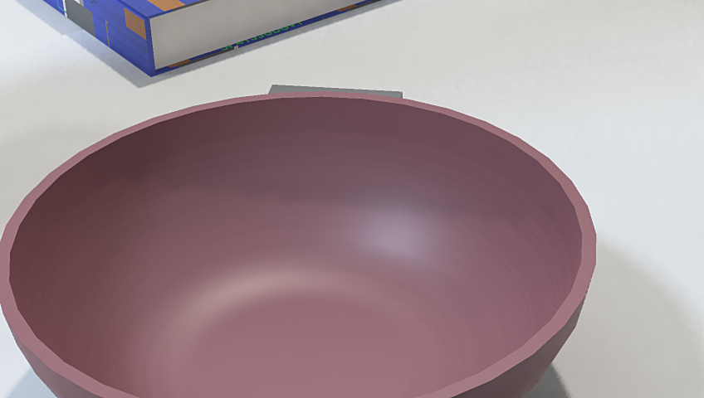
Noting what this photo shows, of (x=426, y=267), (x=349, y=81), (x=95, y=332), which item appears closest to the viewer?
(x=95, y=332)

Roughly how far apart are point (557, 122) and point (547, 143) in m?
0.01

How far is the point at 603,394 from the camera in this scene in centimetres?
31.3

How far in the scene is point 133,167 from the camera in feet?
1.12

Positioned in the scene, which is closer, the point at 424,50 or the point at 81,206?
the point at 81,206

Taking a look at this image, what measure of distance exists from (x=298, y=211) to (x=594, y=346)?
0.269 ft

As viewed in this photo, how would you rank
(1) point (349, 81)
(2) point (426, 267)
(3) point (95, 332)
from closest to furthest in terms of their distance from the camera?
(3) point (95, 332), (2) point (426, 267), (1) point (349, 81)

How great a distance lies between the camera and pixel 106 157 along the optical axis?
13.13 inches

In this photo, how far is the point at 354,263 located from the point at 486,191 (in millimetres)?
38

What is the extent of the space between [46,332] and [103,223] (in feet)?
0.14

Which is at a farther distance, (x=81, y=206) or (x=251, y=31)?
(x=251, y=31)

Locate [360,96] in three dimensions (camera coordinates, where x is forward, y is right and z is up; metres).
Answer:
(0.351, 0.002, 0.026)

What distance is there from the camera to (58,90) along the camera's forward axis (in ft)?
1.47

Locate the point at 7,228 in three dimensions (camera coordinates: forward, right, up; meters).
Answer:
(0.303, -0.075, -0.006)

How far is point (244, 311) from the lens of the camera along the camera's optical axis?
33.7 centimetres

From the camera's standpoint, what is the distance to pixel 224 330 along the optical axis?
13.01 inches

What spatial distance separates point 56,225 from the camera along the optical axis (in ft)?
1.05

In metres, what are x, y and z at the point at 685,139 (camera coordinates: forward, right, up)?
(0.409, 0.098, 0.018)

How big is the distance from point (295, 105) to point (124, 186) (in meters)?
0.05

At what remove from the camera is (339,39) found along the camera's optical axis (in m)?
0.47

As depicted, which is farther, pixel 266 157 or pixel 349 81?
pixel 349 81

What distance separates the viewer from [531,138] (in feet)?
1.35

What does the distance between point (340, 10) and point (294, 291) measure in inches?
6.84
